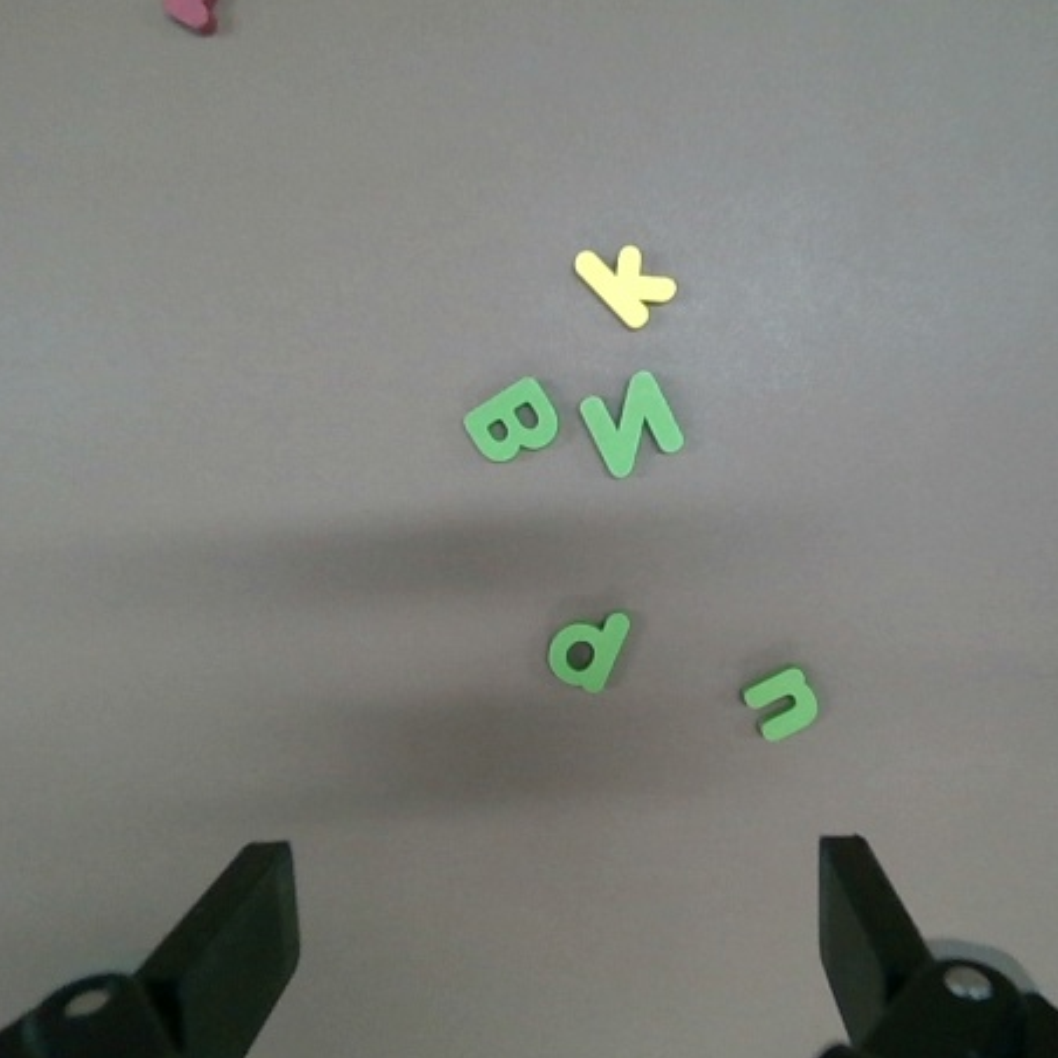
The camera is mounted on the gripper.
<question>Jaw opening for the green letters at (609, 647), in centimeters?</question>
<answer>That'd be about 2.4cm.</answer>
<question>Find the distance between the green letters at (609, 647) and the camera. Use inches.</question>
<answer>It's about 13.3in away.</answer>
